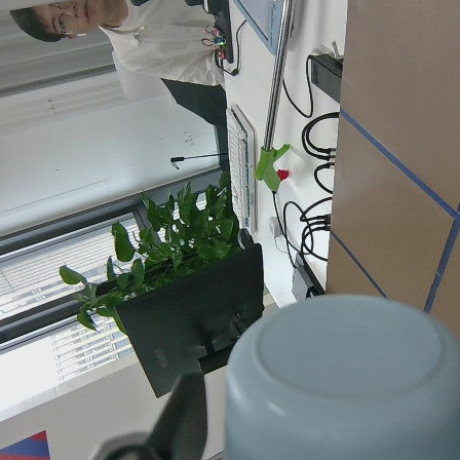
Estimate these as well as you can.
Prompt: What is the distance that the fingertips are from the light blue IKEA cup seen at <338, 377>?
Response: Approximately 2 in

